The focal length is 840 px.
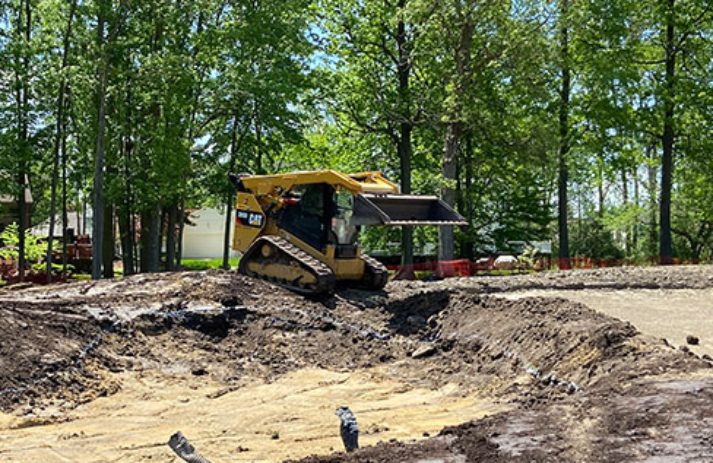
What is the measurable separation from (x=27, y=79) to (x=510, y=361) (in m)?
19.4

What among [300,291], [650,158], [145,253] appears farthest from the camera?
[650,158]

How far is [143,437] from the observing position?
7839mm

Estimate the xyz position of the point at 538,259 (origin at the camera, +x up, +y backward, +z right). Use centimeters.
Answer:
(-107, -3296, 671)

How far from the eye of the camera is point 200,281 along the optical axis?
14.2 m

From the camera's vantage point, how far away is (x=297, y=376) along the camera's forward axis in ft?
37.3

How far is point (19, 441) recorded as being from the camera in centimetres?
751

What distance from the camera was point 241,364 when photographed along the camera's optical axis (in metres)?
11.9

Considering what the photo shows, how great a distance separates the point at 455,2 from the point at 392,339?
16.3 m

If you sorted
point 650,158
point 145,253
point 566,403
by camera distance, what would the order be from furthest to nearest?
point 650,158
point 145,253
point 566,403

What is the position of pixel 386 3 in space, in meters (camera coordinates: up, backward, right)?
(7.80, -29.60, 0.94)

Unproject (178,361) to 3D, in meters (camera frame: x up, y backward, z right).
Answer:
(-1.86, -11.83, -2.54)

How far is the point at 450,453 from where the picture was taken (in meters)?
6.47

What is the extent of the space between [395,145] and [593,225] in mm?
17054

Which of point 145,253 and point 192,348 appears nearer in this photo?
point 192,348

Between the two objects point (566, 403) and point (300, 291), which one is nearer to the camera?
point (566, 403)

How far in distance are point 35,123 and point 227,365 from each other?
1807 cm

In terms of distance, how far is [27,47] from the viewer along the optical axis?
24260 mm

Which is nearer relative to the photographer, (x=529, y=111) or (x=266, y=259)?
(x=266, y=259)

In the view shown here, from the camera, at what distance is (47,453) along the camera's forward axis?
23.3ft

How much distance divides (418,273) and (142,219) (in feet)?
32.6

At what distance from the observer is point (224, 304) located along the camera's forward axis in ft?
44.5

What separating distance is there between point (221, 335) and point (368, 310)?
2926mm
